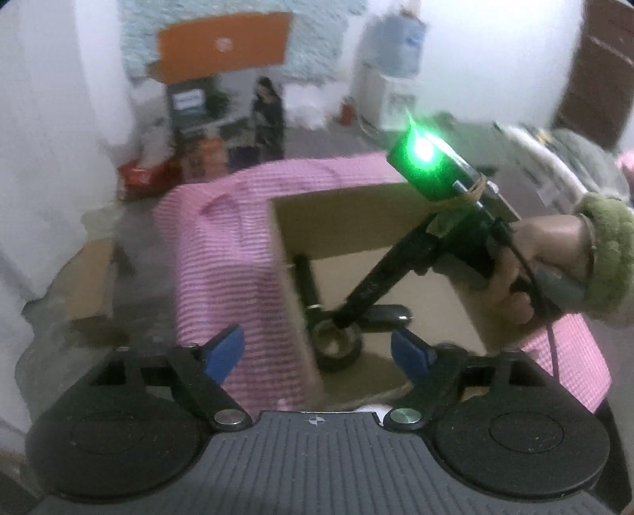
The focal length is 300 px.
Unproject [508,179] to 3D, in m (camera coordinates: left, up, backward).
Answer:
(-0.548, 0.243, -0.709)

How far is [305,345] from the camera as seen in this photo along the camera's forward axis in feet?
0.65

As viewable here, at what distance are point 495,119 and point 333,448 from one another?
270.4 centimetres

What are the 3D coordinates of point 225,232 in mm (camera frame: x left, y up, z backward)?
(129, 43, -397)

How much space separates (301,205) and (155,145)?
1.24 metres

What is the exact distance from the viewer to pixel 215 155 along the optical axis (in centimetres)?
105.5

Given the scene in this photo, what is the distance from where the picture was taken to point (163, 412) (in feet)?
0.19

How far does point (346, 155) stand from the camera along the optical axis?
1.43 metres

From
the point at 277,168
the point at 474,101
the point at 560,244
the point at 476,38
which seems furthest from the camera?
the point at 474,101

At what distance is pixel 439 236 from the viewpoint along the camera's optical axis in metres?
0.20

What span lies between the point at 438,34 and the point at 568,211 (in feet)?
5.10

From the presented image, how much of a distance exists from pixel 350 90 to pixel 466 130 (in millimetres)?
917

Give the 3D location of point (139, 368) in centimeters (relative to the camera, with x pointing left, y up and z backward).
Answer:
(5.6, -3.3, -7.7)

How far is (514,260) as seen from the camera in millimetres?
182

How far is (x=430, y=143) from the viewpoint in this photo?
17.1 cm

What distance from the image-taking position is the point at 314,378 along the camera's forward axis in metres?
0.18

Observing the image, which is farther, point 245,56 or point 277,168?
point 245,56

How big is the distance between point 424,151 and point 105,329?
35.05 inches

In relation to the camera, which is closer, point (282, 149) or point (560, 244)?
point (560, 244)

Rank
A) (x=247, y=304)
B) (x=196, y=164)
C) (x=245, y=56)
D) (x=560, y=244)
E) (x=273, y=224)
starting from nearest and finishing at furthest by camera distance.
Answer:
(x=560, y=244) < (x=273, y=224) < (x=247, y=304) < (x=245, y=56) < (x=196, y=164)

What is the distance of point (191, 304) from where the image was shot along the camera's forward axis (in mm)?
327

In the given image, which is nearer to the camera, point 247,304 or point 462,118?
point 247,304

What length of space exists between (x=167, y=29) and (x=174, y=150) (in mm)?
585
